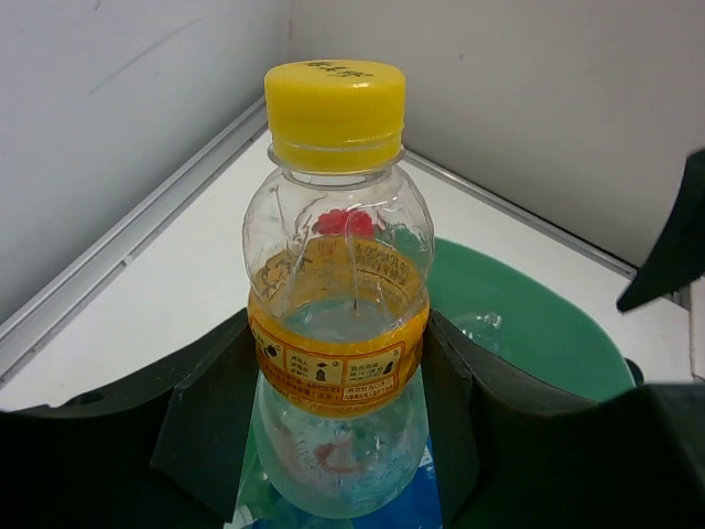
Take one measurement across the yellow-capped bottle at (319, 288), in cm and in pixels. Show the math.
Actual size ≈ 4.9 cm
Endpoints: (251, 288), (425, 288)
Size in pixels = 425 - 251 = 174 px
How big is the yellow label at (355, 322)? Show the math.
Actual size ≈ 5.1 cm
Endpoints: (256, 344), (429, 306)
Size in pixels = sqrt((429 - 256)^2 + (344 - 306)^2) = 177 px
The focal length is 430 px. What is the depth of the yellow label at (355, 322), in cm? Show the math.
Depth = focal length * actual size / size in pixels = 430 * 5.1 / 177 = 12.4 cm
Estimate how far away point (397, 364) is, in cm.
12.0
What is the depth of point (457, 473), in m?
0.089
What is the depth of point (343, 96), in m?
0.089
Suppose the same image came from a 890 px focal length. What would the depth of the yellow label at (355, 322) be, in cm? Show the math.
Depth = focal length * actual size / size in pixels = 890 * 5.1 / 177 = 25.6 cm
